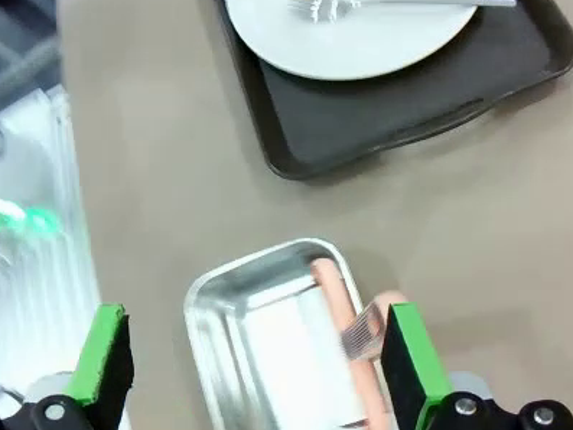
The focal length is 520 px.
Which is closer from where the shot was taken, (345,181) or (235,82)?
(345,181)

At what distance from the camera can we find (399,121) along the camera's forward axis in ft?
1.387

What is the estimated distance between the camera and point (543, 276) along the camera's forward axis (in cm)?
36.1

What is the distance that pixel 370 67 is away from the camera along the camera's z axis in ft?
1.383

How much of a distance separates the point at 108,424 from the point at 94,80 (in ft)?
1.710

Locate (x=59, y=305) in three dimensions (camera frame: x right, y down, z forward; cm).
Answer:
(-31.5, 12.8, 67.4)

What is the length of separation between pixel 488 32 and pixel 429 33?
0.186 feet

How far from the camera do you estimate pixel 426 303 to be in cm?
38.6

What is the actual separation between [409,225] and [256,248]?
130mm

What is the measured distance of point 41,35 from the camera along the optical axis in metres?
1.839

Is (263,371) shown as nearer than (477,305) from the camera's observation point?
No

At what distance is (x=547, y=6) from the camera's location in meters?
0.380

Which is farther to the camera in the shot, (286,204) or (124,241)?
(124,241)

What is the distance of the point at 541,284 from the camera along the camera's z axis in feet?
1.182

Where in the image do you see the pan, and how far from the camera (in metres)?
(231, 292), 0.418 metres

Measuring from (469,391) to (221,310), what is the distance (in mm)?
332

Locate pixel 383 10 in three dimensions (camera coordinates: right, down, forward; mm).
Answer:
(88, -183, 440)

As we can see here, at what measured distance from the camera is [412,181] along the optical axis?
41.3cm
